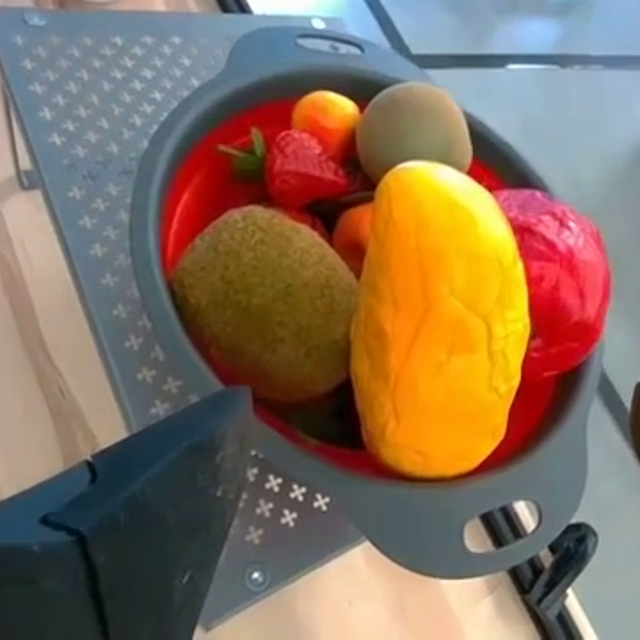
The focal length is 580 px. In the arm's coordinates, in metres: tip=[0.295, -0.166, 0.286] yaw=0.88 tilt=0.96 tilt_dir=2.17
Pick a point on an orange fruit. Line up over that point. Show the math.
Orange fruit: pixel (324, 116)
Where the gripper would land: (334, 510)
Error right in the image ≈ -0.017 m
Error up in the image ≈ 0.164 m
Image right, in the arm's axes = (cos(yaw), sin(yaw)) = (cos(0.88), sin(0.88)) = (0.637, 0.771)
Image up, in the arm's axes = (-sin(yaw), cos(yaw)) = (-0.771, 0.637)
Move = error right * image right + error up * image up = -0.017 * (0.637, 0.771) + 0.164 * (-0.771, 0.637) = (-0.137, 0.091) m
Target = tip + move = (0.295, -0.166) + (-0.137, 0.091) = (0.158, -0.075) m
Length of the move = sqrt((-0.137)^2 + 0.091^2) = 0.164 m
Lined up before moving (within 0.02 m)? 0.164 >= 0.02, so no
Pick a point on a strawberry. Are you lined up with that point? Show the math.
Strawberry: pixel (304, 176)
Where the gripper would land: (334, 510)
Error right in the image ≈ -0.021 m
Error up in the image ≈ 0.132 m
Image right, in the arm's axes = (cos(yaw), sin(yaw)) = (cos(0.88), sin(0.88)) = (0.637, 0.771)
Image up, in the arm's axes = (-sin(yaw), cos(yaw)) = (-0.771, 0.637)
Move = error right * image right + error up * image up = -0.021 * (0.637, 0.771) + 0.132 * (-0.771, 0.637) = (-0.115, 0.068) m
Target = tip + move = (0.295, -0.166) + (-0.115, 0.068) = (0.180, -0.098) m
Length of the move = sqrt((-0.115)^2 + 0.068^2) = 0.134 m
Lined up (within 0.02 m)? 0.134 >= 0.02, so no
